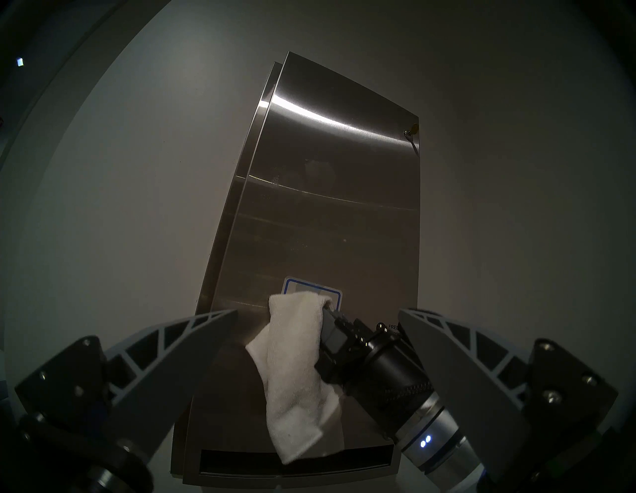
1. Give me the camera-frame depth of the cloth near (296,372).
24.0 cm
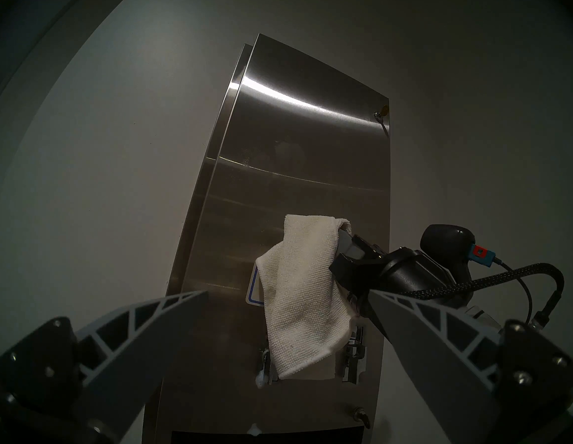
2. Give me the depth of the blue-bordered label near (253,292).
29.8 cm
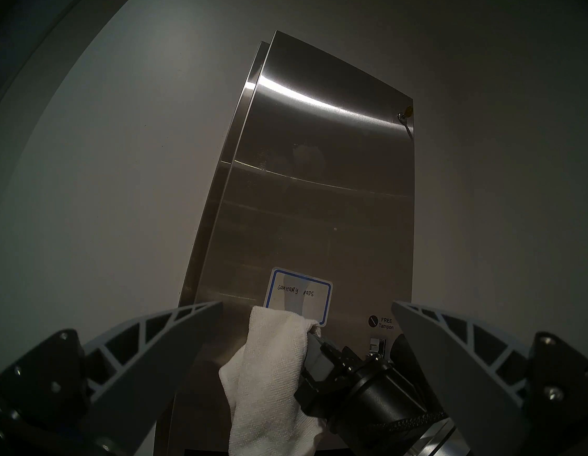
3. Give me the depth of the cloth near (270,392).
21.4 cm
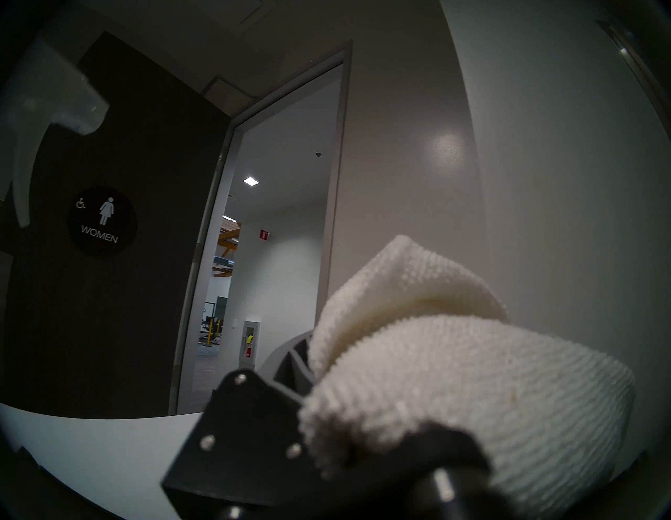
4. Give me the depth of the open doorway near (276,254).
333.0 cm
